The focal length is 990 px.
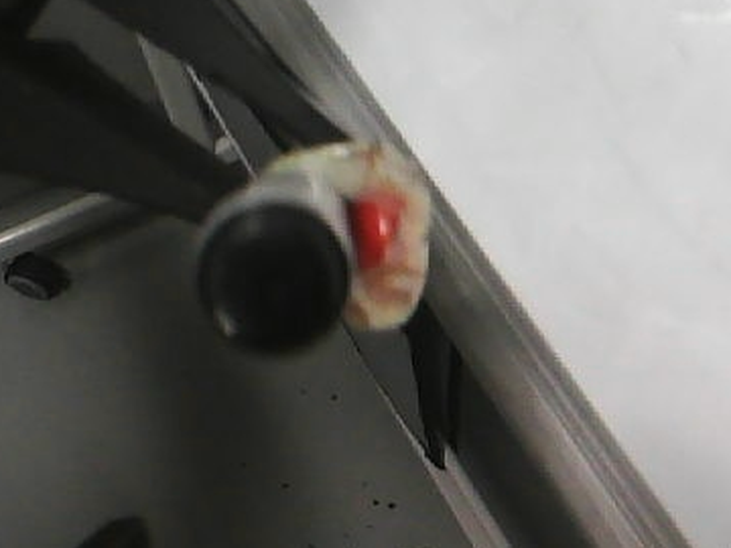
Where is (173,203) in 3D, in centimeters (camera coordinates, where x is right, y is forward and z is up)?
(-3.7, 19.7, 1.3)

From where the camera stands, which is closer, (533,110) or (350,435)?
(533,110)

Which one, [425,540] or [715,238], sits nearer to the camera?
[715,238]

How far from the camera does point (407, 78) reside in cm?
26.8

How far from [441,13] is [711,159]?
0.290 feet

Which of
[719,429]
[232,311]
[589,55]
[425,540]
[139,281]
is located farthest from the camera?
[139,281]

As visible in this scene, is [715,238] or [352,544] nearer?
[715,238]

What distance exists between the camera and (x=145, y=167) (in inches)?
7.56

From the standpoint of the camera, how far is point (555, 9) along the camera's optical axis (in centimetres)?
23.5

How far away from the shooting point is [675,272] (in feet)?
0.689

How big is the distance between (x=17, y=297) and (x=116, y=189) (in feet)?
4.034

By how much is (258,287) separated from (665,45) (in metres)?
0.138

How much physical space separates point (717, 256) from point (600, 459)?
0.052 m

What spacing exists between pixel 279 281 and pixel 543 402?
0.133 m

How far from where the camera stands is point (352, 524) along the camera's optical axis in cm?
110.7

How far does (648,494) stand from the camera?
211 millimetres

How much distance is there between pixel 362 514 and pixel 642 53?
94.7cm

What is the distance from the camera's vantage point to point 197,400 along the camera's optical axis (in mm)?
1235

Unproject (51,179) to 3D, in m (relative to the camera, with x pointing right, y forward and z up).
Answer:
(-0.058, 0.194, 0.018)

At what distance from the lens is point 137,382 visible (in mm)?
1264

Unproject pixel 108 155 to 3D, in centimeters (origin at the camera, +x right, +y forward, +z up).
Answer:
(-4.7, 19.0, 2.2)

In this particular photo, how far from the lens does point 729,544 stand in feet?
0.654

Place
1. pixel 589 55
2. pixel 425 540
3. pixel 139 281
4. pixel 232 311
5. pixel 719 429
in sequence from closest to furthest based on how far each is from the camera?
pixel 232 311 → pixel 719 429 → pixel 589 55 → pixel 425 540 → pixel 139 281
